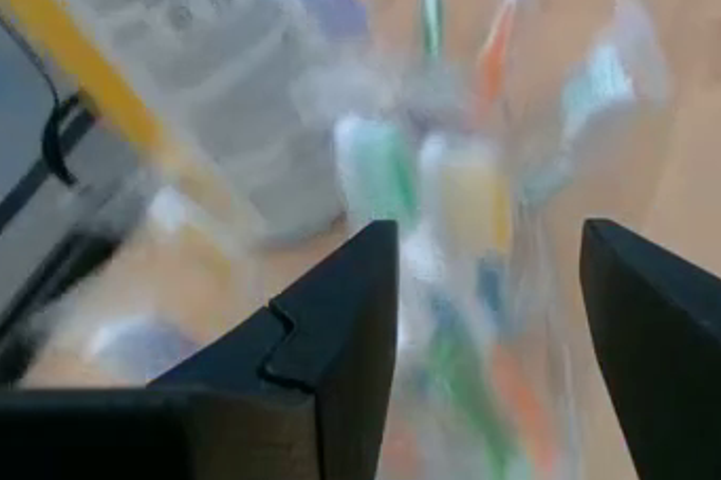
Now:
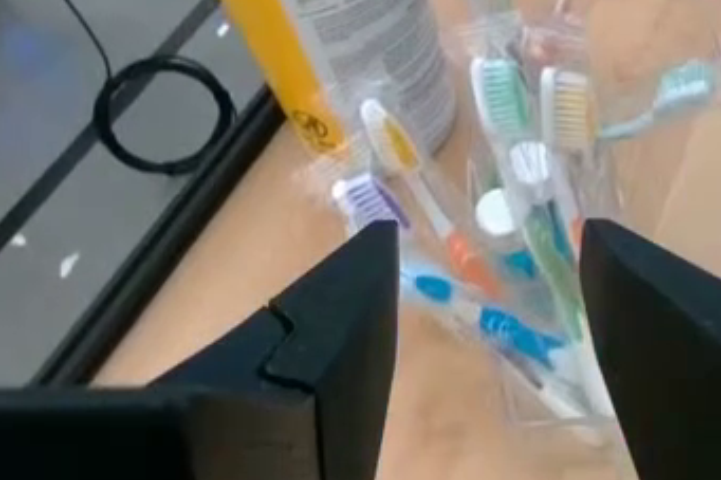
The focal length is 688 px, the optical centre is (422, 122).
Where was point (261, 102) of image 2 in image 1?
hidden
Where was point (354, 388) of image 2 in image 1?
on the gripper
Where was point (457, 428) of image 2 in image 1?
out of view
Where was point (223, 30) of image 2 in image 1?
hidden
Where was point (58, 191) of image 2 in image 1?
[11, 226]
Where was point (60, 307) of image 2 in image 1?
hidden
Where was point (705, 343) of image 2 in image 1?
on the gripper
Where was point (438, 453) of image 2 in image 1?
out of view
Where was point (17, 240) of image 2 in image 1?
out of view
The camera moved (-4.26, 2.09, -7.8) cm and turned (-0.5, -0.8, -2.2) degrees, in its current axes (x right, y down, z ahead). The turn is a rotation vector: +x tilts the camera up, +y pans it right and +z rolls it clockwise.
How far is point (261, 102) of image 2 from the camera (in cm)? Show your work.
Match in image 1: hidden, so can't triangulate
Estimated depth ≈ 46.9 cm
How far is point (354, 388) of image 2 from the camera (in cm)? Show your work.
Match in image 1: it moves with the camera, so can't triangulate
Estimated depth ≈ 7.4 cm
